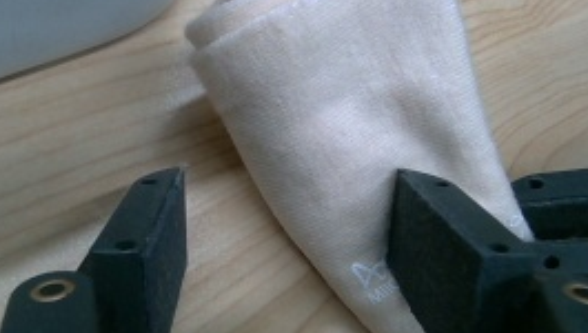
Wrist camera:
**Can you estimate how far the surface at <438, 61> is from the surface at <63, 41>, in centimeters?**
8.3 cm.

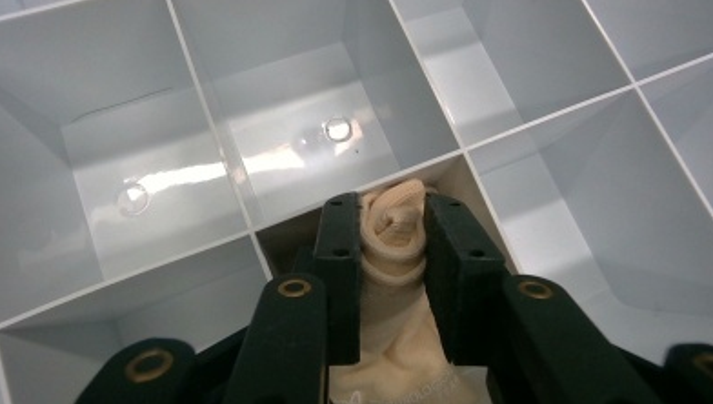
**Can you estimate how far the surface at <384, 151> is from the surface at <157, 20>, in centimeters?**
9.3 cm.

